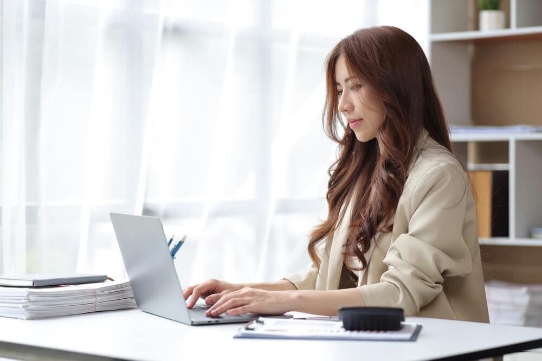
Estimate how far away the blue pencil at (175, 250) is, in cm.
294.5
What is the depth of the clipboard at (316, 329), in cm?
266.0
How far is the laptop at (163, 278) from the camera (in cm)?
282.5
